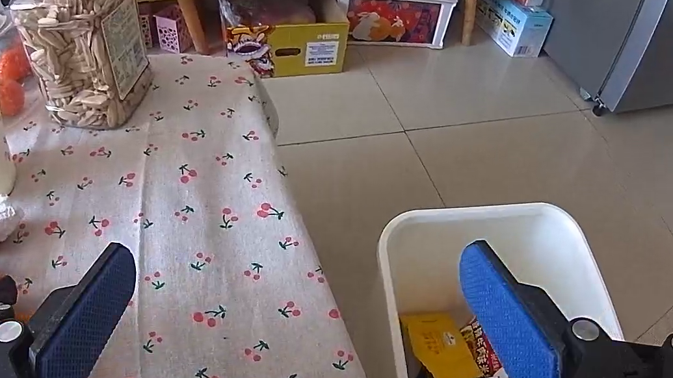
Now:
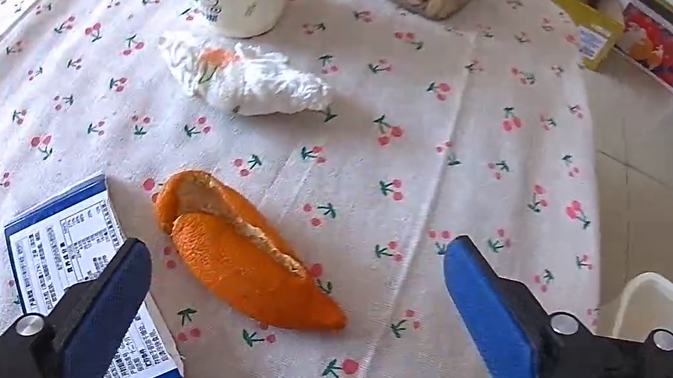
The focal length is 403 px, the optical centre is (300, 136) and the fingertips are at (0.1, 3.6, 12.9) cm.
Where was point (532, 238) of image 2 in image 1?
[231, 247]
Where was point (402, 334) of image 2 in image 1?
[153, 349]
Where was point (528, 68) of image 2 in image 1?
[197, 127]
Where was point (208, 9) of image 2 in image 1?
out of view
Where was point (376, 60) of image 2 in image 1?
[81, 179]
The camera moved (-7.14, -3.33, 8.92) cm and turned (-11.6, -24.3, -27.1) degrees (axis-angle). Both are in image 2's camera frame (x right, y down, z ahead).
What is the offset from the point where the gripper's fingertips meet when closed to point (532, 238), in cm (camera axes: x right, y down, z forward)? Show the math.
Match in image 1: (231, 247)
Lens distortion: too large to triangulate
Estimated depth: about 17.3 cm
Right of the camera: about 11.7 cm
Down from the camera: about 5.1 cm
From the fingertips = (right, down, depth) - fingertips = (11.7, 5.1, 17.3) - (0.1, 3.6, 12.9) = (11.6, 1.5, 4.4) cm
If I closed now, would that point be between the fingertips? no
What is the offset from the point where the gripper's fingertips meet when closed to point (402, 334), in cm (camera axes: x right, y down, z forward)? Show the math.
Match in image 1: (153, 349)
Lens distortion: large, but it mostly cancels out here
With the camera's turn undone = (153, 349) rotated by (11.6, 24.3, 27.1) degrees = (278, 203)
Parallax in y = 203 - 334 = -131 px
Pixels from centre = 203 - 136 = 67 px
Depth = (focal length * move down - pixels from centre * move ahead) / parallax = (403 * (-3.33) - 67 * 8.92) / (-131) = (-1341.99 - 597.64) / (-131) = -1939.63 / (-131) = 14.8 cm
Right of the camera: about 4.2 cm
Down from the camera: about 8.2 cm
From the fingertips = (right, down, depth) - fingertips = (4.2, 8.2, 14.8) - (0.1, 3.6, 12.9) = (4.1, 4.6, 1.9) cm
If I closed now, would that point be between the fingertips? no
